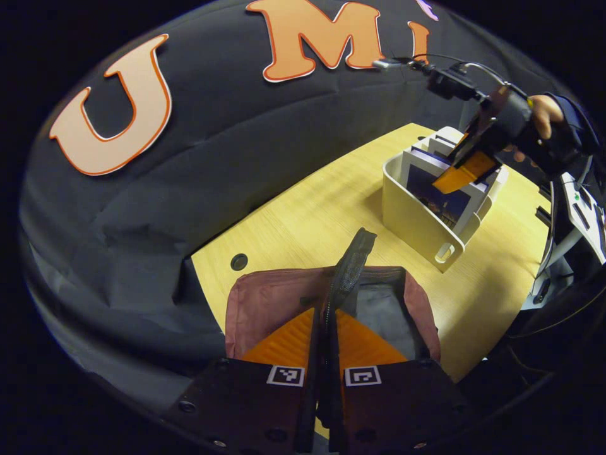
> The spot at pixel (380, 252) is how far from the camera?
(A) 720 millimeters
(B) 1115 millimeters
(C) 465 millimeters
(C) 465 millimeters
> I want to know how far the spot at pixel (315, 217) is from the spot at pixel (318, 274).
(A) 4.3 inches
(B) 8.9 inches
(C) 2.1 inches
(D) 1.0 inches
(B) 8.9 inches
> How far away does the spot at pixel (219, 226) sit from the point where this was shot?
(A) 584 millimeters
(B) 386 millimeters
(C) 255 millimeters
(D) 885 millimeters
(A) 584 millimeters
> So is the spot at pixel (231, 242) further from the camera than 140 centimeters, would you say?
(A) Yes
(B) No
(B) No
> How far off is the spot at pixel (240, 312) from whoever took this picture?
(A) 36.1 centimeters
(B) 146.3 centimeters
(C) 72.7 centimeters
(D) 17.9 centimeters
(A) 36.1 centimeters
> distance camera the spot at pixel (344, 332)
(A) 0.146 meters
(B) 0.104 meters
(B) 0.104 meters
